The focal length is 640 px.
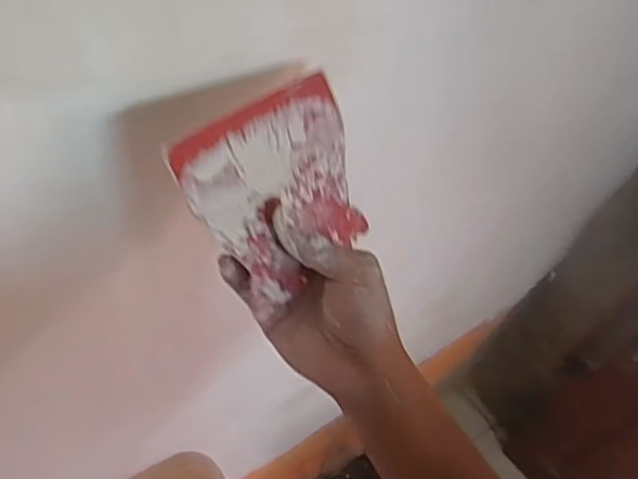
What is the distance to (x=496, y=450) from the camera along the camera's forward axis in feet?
6.311

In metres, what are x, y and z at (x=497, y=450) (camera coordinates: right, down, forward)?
(0.538, 0.635, 1.921)

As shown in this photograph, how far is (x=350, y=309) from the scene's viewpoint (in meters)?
0.357

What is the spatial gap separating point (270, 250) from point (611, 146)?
1.046 meters

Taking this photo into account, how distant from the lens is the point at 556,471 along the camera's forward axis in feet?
5.851

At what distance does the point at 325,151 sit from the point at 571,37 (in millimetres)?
909

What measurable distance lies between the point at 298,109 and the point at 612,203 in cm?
111.0

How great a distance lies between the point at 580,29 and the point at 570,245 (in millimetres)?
516

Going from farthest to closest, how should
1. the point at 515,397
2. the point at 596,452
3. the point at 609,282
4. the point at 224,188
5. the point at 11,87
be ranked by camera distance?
1. the point at 515,397
2. the point at 596,452
3. the point at 609,282
4. the point at 224,188
5. the point at 11,87

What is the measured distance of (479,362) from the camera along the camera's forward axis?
6.292 feet

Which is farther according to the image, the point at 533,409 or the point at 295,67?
the point at 533,409

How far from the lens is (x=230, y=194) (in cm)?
33.6

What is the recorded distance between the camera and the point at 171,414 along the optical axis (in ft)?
2.396

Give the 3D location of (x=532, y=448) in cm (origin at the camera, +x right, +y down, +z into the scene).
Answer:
(61.4, 60.0, 183.6)

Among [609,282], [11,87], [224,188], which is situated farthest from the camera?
[609,282]

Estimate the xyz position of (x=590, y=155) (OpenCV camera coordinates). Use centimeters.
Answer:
(53.1, -16.4, 124.7)

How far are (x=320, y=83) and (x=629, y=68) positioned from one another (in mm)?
892

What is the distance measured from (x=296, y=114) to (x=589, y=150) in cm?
102.9

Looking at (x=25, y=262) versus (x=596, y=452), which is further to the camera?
(x=596, y=452)

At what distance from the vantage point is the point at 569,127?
123.3cm

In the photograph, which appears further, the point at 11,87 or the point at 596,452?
the point at 596,452

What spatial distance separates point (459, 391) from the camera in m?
1.996

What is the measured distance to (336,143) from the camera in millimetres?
392
